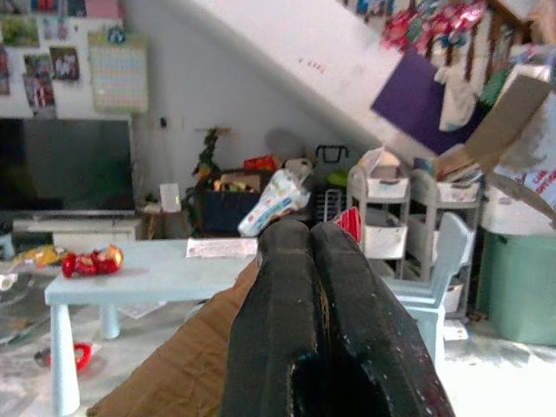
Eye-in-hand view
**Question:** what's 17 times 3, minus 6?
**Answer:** 45

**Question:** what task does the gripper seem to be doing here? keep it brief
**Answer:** unclear, maybe handling the brown sheet

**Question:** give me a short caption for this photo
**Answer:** gripper in a cluttered living room

**Question:** Is the distance from the camera to the surface at 69,371 greater than the distance to the brown cardboard sheet @ 187,366? (yes/no)
**Answer:** Yes.

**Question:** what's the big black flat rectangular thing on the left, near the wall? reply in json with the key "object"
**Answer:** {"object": "tv"}

